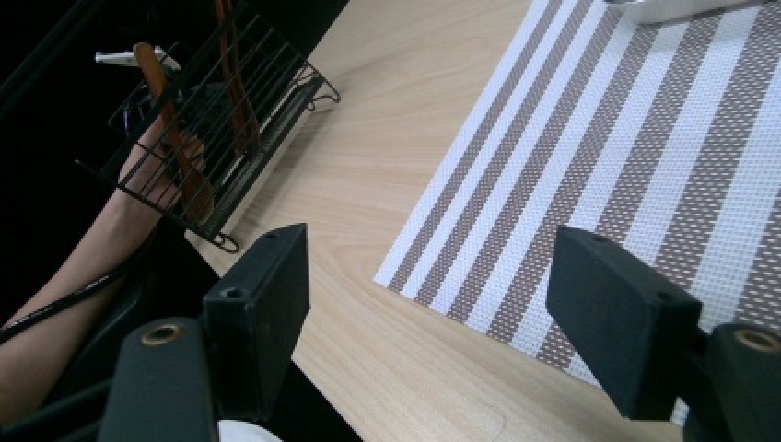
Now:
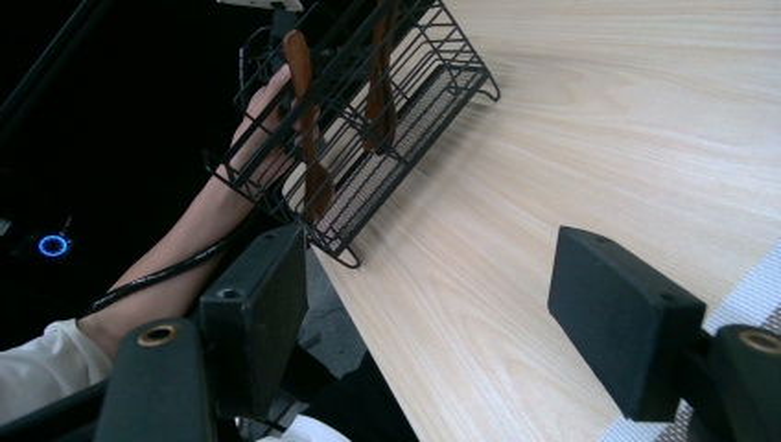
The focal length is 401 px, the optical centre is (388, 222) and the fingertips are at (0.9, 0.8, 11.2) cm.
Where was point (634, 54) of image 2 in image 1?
[416, 41]
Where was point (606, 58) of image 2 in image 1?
[401, 50]
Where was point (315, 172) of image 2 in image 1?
[193, 179]
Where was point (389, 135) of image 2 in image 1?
[251, 136]
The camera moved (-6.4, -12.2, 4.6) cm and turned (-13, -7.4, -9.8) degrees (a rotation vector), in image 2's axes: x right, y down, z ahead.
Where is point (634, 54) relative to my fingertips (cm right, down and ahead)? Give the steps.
Same point in image 1: (416, 41)
Lens distortion: small
Without the rotation = (416, 41) rotated by (13, 7.4, 9.8) degrees = (521, -75)
Shift in y = -75 − 54 = -129 px
Pixels from centre = -75 − 222 = -297 px
Depth = (focal length × move down − pixels from centre × move ahead) / shift = (401 × (-12.2) − (-297) × 4.6) / (-129) = (-4892.2 − (-1366.2)) / (-129) = -3526 / (-129) = 27.3 cm
Right of the camera ≈ 16.9 cm
Down from the camera ≈ -11.6 cm
Offset = (right, down, depth) − fingertips = (16.9, -11.6, 27.3) − (0.9, 0.8, 11.2) = (16.0, -12.4, 16.1) cm
Between the fingers? no
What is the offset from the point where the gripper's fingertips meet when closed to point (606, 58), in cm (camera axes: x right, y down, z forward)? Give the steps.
Same point in image 1: (401, 50)
Lens distortion: small
Without the rotation = (401, 50) rotated by (13, 7.4, 9.8) degrees = (501, -65)
Shift in y = -65 − 58 = -123 px
Pixels from centre = -65 − 222 = -287 px
Depth = (focal length × move down − pixels from centre × move ahead) / shift = (401 × (-12.2) − (-287) × 4.6) / (-123) = (-4892.2 − (-1320.2)) / (-123) = -3572 / (-123) = 29.0 cm
Right of the camera ≈ 15.9 cm
Down from the camera ≈ -12.0 cm
Offset = (right, down, depth) − fingertips = (15.9, -12.0, 29.0) − (0.9, 0.8, 11.2) = (15.0, -12.8, 17.8) cm
Between the fingers? no
